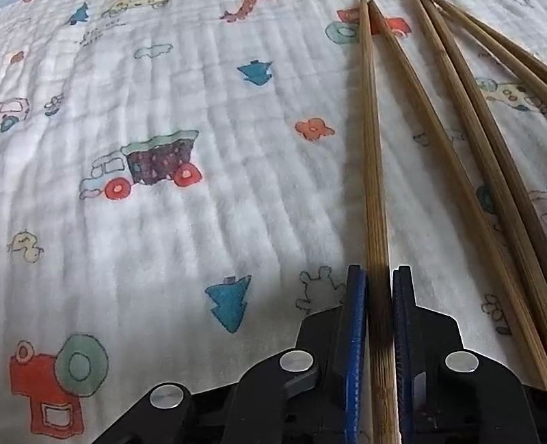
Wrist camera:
1. Tell which is farther away: the surface at (262,14) or the surface at (336,317).
a: the surface at (262,14)
b: the surface at (336,317)
a
2. Which sits in front relative to the camera, the surface at (418,413) or the surface at (290,232)?
a: the surface at (290,232)
b: the surface at (418,413)
b
3. Let me know the depth of the surface at (524,137).
a: 22cm
b: 15cm
c: 31cm
b
4. Compute the depth of the surface at (174,238) in camera coordinates.
a: 8cm
b: 15cm
c: 28cm
b
5. How far off is the surface at (418,413) from the surface at (336,317), in cm?
4cm
6. Where along the depth axis is the surface at (165,241), counting from the camera?
a: 15cm
b: 28cm
a
